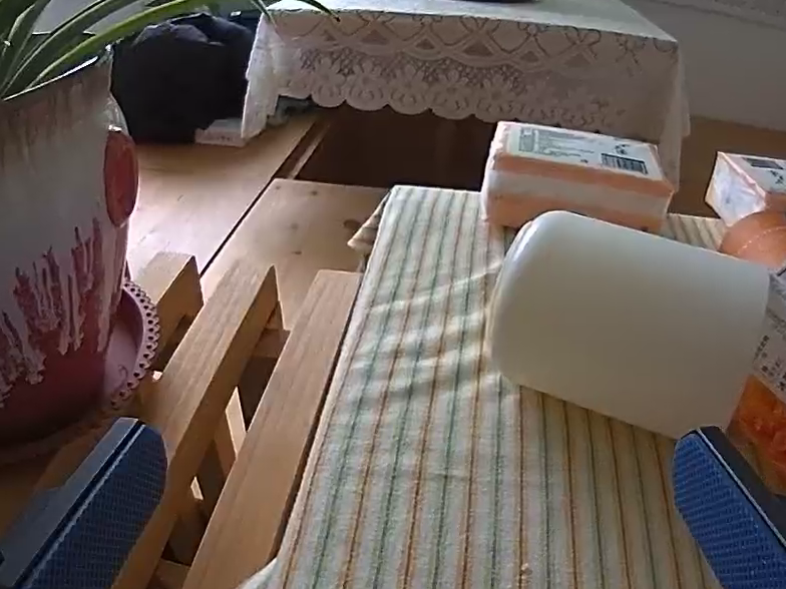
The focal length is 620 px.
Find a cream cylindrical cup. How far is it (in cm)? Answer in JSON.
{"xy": [631, 326], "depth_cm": 20.4}
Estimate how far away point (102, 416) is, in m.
0.237
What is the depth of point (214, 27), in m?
1.231
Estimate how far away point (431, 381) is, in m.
0.253
